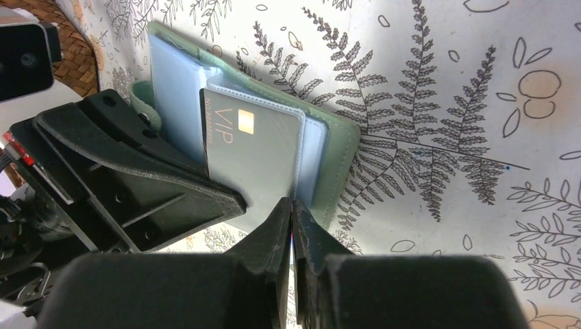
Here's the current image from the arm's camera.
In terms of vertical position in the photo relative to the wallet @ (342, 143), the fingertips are further down.
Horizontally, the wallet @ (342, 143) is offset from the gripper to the right.
